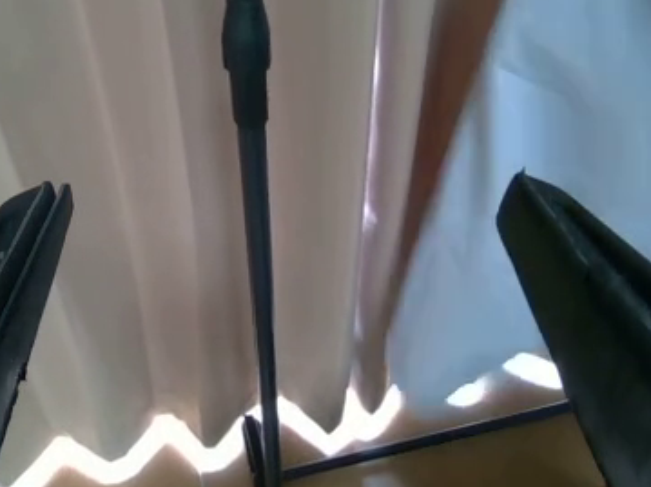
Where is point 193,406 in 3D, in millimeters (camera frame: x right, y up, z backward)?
(-233, -286, -1031)

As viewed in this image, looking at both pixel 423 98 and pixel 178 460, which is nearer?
pixel 423 98

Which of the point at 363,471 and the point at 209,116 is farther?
the point at 363,471

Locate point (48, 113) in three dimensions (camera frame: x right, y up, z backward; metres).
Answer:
(-0.294, 0.139, -0.594)

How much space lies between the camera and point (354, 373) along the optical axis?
1.075 metres

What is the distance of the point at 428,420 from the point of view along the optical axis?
1.140m

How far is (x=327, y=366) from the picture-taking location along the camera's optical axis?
1.017 m

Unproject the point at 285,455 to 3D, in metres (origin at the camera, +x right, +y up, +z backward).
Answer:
(-0.075, -0.379, -1.078)

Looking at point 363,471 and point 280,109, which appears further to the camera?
point 363,471

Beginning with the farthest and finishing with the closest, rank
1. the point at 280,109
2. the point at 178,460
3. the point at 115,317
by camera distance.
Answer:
the point at 178,460, the point at 115,317, the point at 280,109

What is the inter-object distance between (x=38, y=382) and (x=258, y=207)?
63.0 centimetres

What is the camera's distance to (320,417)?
110.6 centimetres

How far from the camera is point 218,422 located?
1.077 m

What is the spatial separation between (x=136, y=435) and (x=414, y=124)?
745 millimetres

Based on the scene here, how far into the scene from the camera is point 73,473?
103.4cm

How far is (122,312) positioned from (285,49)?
455mm

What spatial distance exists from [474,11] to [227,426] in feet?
2.663

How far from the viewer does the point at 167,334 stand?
0.917 m

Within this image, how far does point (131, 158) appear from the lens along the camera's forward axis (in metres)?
0.693

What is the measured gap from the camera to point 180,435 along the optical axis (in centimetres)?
107.9

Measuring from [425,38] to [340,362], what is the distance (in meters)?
0.567

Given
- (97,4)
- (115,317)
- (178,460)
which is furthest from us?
(178,460)

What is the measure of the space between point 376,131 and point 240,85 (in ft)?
1.068
